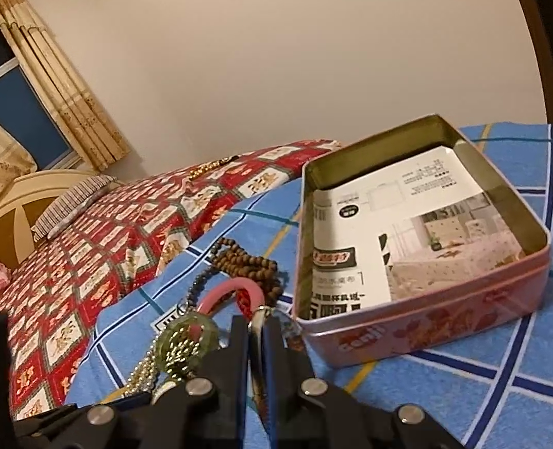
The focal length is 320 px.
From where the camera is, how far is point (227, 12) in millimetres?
1331

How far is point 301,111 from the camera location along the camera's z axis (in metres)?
1.544

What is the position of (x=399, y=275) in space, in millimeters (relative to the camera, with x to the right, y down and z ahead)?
(86, 34, 206)

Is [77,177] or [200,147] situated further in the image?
[200,147]

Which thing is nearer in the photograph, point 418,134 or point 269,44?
point 418,134

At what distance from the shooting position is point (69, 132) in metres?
1.787

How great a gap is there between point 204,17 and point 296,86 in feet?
2.149

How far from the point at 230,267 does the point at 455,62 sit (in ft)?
3.841

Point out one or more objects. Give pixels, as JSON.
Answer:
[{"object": "red patterned quilt", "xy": [116, 244]}]

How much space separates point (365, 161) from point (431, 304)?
0.660ft

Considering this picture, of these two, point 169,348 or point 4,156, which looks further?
point 4,156

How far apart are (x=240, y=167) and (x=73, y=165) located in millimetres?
1856

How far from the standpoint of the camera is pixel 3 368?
8.4cm

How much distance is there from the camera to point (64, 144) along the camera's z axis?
1.840 m

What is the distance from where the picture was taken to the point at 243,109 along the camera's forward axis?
1.764 m

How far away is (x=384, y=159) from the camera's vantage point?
304 millimetres

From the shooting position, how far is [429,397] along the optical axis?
13.0 centimetres

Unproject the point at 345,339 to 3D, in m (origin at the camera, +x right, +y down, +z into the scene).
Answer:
(0.037, 0.060, 0.157)
